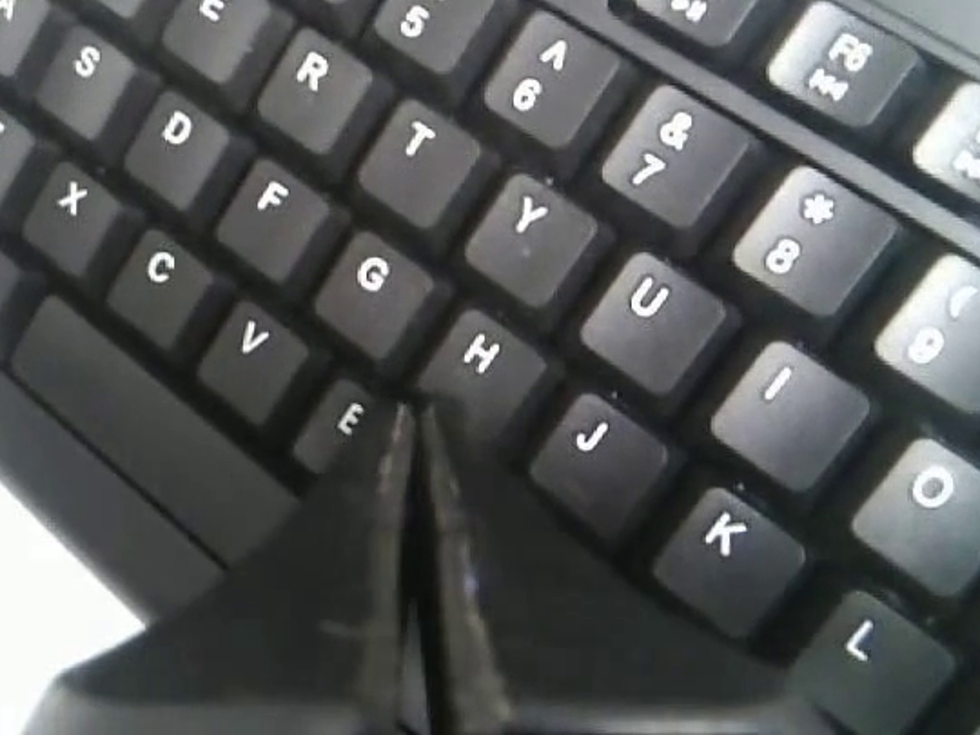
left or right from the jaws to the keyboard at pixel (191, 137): left
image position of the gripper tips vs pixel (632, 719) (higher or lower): higher
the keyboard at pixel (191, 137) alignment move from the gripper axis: 3 cm left / 4 cm up
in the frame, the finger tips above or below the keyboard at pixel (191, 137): below
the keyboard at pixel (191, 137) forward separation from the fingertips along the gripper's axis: 3 cm
